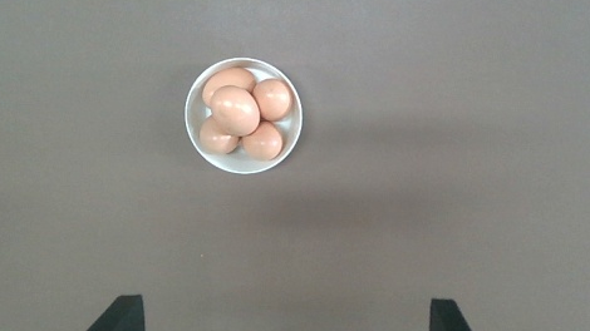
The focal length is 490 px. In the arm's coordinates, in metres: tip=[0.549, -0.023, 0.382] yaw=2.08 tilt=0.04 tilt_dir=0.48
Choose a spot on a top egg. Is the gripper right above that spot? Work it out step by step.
Top egg: at (235, 109)
Spot straight below the gripper: (311, 134)
Error right in the picture ~ -0.071 m
Error up in the picture ~ 0.036 m
Picture right, in the arm's axes = (cos(yaw), sin(yaw)) = (cos(2.08), sin(2.08)) = (-0.487, 0.873)
Picture up, in the arm's axes = (-sin(yaw), cos(yaw)) = (-0.873, -0.487)
Move = error right * picture right + error up * picture up = -0.071 * (-0.487, 0.873) + 0.036 * (-0.873, -0.487) = (0.003, -0.080) m
Goal = tip + move = (0.549, -0.023) + (0.003, -0.080) = (0.552, -0.103) m
Length of the move = sqrt(0.003**2 + (-0.080)**2) = 0.080 m
Lined up (within 0.02 m)? 0.080 >= 0.02, so no
